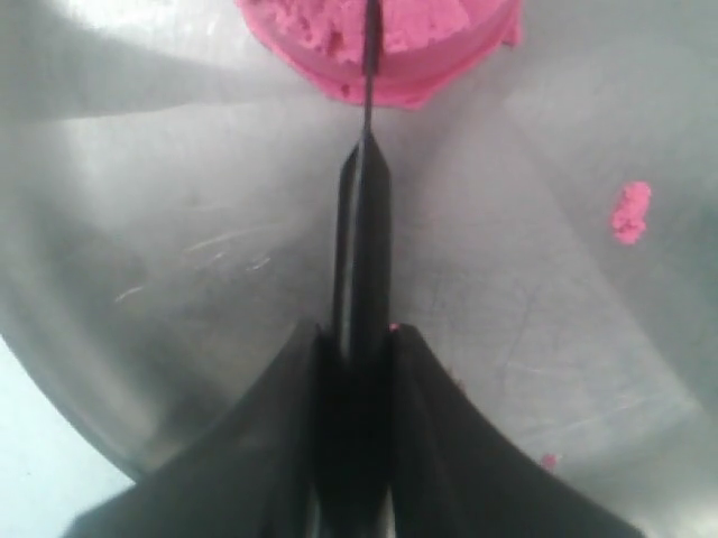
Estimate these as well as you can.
Tip to tip, the tiny pink crumb at (x=632, y=207) measures about 1.5 cm.
Relative to the camera, the metal plate sits at a depth of 13.8 cm.
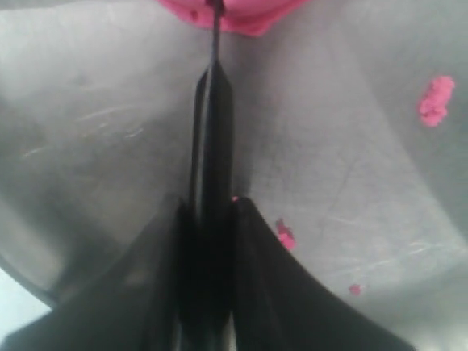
Relative to the camera, the metal plate sits at a depth of 12.3 cm.
